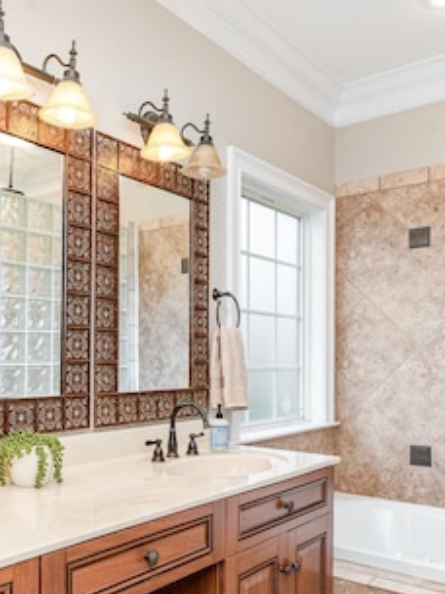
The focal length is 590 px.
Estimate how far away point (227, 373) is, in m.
2.432
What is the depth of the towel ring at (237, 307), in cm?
254.2
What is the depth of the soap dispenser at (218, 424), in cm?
235.4
